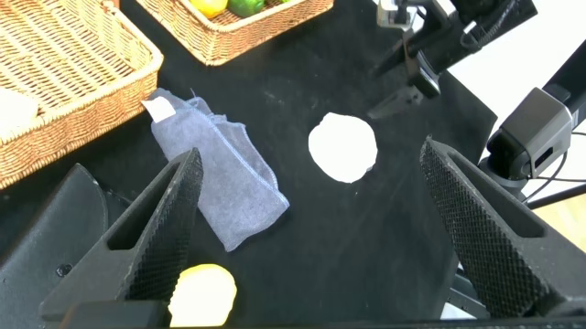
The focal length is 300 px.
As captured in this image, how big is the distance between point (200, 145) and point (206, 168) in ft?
0.094

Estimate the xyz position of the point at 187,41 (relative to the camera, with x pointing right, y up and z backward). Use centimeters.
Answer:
(-14.6, 17.9, -43.1)

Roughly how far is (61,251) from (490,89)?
0.882 meters

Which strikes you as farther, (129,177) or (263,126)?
(263,126)

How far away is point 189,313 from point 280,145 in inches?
9.54

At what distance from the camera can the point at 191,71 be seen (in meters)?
0.422

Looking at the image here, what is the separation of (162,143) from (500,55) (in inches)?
29.95

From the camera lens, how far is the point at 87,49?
36.4 cm

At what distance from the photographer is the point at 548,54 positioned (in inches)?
25.22

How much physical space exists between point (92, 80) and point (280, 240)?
0.962 feet

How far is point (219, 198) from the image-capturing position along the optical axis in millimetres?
325

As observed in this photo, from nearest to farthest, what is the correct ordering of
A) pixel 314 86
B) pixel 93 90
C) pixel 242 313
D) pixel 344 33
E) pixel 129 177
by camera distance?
pixel 242 313, pixel 129 177, pixel 93 90, pixel 314 86, pixel 344 33

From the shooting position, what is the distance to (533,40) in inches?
25.17

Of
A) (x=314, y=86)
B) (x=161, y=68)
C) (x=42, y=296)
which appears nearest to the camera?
(x=42, y=296)

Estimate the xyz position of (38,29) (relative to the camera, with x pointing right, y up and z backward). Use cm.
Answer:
(-29.7, 16.0, -35.1)

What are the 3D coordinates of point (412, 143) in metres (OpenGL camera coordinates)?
(0.230, 0.038, -0.541)

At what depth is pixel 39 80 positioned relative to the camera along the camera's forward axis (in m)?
0.323

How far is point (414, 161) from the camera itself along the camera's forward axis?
52.0cm

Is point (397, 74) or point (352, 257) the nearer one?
point (352, 257)

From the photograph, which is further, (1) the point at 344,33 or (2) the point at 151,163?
(1) the point at 344,33

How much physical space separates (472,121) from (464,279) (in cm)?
38.1

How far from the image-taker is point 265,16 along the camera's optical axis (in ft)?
1.468

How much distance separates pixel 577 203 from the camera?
1.298 m
